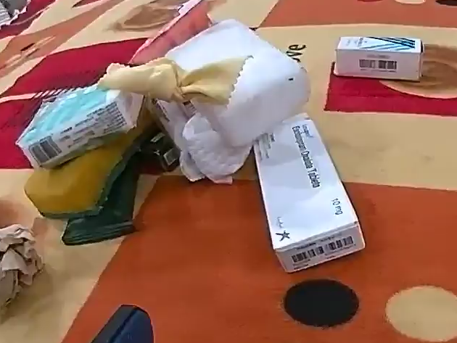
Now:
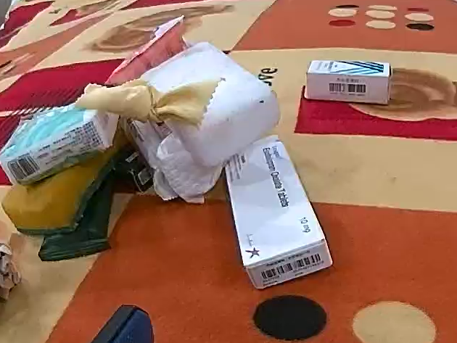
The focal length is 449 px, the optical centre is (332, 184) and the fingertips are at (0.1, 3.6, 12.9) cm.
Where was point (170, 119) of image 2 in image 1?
[197, 99]
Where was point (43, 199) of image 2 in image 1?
[66, 182]
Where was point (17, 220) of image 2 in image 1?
[39, 204]
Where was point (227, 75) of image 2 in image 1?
[254, 52]
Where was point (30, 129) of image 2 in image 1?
[52, 111]
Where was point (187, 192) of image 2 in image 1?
[215, 172]
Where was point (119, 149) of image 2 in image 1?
[144, 130]
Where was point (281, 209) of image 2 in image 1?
[312, 189]
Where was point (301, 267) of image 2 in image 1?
[333, 250]
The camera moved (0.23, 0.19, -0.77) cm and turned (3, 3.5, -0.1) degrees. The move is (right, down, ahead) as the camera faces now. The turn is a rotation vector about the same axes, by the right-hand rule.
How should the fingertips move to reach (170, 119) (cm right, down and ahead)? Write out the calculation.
Match in image 1: (197, 99)
Lens distortion: too large to triangulate
Depth ≈ 24.3 cm
Right of the camera ≈ -9.3 cm
Down from the camera ≈ -3.7 cm
From the fingertips = (right, down, depth) - fingertips = (-9.3, -3.7, 24.3) - (0.1, 3.6, 12.9) = (-9.4, -7.3, 11.4) cm
Between the fingers? no
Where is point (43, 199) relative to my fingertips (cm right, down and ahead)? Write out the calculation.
Match in image 1: (66, 182)
Lens distortion: too large to triangulate
Depth ≈ 23.5 cm
Right of the camera ≈ -17.8 cm
Down from the camera ≈ 0.9 cm
From the fingertips = (right, down, depth) - fingertips = (-17.8, 0.9, 23.5) - (0.1, 3.6, 12.9) = (-17.9, -2.7, 10.6) cm
Between the fingers? no
